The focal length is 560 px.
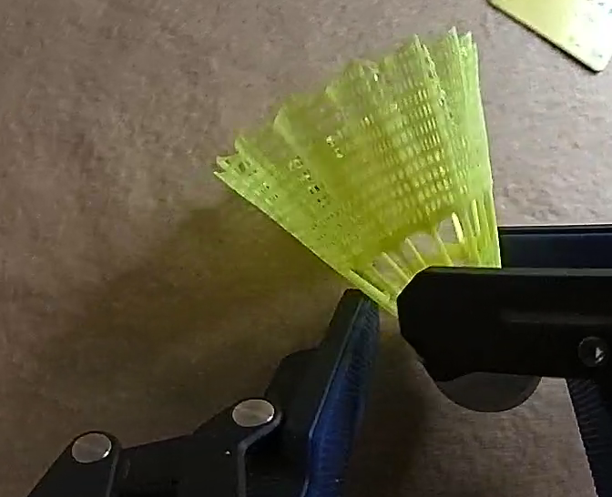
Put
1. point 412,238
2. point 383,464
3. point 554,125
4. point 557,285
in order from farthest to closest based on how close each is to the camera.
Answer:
point 554,125 → point 383,464 → point 412,238 → point 557,285

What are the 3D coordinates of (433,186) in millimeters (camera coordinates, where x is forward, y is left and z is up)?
(102, -24, 12)

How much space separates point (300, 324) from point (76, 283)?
56mm

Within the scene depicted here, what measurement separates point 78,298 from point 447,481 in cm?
9.9

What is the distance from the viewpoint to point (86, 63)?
0.144m

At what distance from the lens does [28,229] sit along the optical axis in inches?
5.11

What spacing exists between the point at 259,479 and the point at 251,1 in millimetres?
134

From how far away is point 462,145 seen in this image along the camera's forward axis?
105mm

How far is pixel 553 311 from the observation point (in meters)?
0.085

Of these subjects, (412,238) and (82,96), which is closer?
(412,238)

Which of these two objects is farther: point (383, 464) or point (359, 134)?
point (383, 464)

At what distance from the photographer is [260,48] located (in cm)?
15.4

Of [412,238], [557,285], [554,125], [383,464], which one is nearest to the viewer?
[557,285]

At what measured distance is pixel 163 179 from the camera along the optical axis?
140mm

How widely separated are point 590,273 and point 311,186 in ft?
0.169

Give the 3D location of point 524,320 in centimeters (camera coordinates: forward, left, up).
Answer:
(8.5, -3.4, -1.2)

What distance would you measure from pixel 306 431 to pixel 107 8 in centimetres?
13.1

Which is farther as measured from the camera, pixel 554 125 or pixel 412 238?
pixel 554 125

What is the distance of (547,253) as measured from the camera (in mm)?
115

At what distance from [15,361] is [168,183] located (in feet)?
0.198

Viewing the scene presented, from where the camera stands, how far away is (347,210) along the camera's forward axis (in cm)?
10.2

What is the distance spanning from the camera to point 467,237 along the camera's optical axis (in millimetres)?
108

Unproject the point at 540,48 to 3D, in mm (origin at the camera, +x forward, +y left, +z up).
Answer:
(174, -81, 70)
